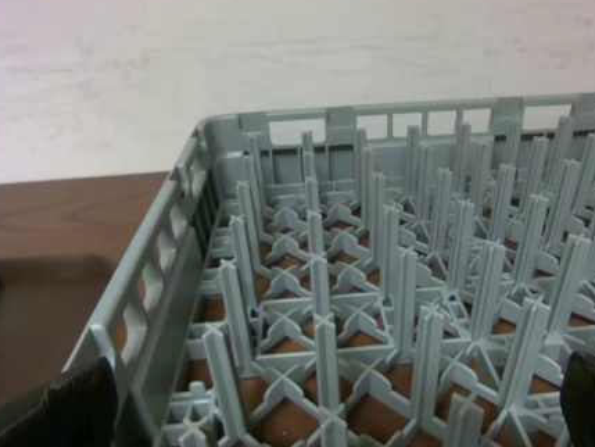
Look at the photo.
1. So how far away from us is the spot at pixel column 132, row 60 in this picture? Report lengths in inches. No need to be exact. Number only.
21
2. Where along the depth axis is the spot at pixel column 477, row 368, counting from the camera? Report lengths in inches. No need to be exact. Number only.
11
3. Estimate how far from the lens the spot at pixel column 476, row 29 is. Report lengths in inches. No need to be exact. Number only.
21
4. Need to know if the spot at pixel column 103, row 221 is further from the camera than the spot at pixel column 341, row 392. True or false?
True
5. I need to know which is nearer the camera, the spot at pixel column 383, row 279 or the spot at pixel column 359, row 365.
spot at pixel column 359, row 365
